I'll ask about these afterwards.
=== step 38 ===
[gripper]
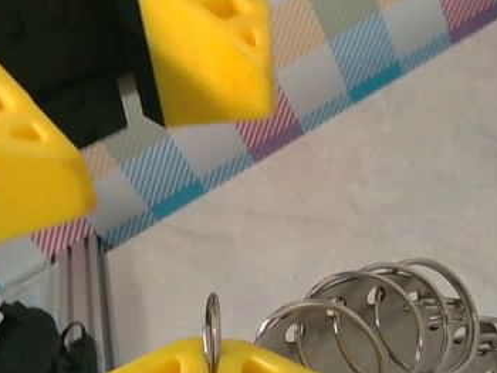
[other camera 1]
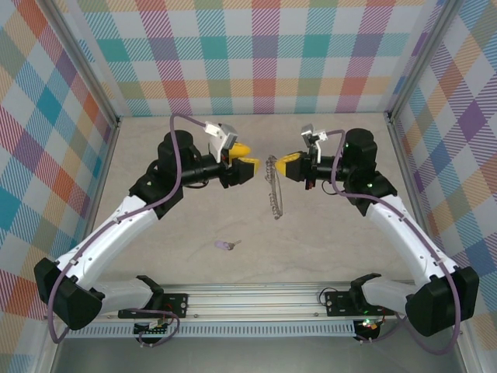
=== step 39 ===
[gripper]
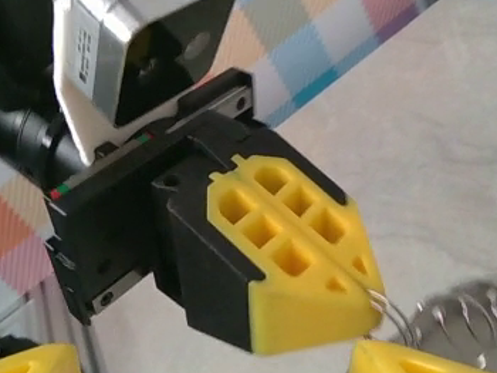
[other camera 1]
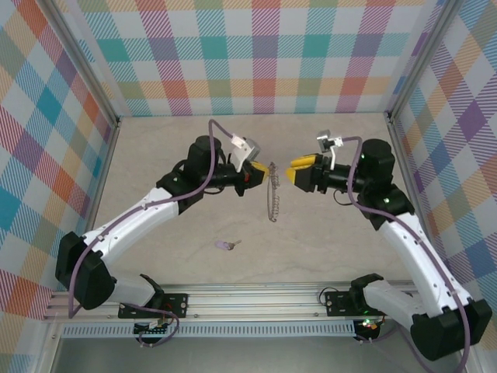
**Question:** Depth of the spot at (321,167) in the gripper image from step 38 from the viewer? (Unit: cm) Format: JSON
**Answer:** {"value_cm": 71.2}

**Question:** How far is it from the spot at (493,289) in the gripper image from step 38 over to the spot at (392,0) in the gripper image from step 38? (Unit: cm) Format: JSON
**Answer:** {"value_cm": 47.2}

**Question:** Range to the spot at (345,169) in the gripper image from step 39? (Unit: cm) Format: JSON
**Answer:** {"value_cm": 68.1}

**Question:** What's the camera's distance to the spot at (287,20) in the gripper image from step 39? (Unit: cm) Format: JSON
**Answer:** {"value_cm": 83.9}

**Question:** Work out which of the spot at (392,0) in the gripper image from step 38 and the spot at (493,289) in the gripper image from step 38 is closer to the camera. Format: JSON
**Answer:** {"value": "spot at (493,289) in the gripper image from step 38"}

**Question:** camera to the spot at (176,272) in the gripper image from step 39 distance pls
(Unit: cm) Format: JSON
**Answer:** {"value_cm": 20.2}

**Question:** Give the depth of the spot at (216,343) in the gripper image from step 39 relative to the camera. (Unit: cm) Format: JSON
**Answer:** {"value_cm": 58.4}

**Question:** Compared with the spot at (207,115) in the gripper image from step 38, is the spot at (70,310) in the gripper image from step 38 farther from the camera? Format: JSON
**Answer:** {"value": true}

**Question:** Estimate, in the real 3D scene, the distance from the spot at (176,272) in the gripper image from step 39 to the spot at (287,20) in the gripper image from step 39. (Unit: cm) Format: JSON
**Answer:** {"value_cm": 70.1}

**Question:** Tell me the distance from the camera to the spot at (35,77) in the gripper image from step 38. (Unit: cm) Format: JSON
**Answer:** {"value_cm": 17.4}

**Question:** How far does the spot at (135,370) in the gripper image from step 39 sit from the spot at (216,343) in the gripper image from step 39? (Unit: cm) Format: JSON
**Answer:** {"value_cm": 10.3}

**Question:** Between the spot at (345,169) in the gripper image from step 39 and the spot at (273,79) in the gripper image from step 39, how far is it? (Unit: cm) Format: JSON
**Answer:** {"value_cm": 25.1}

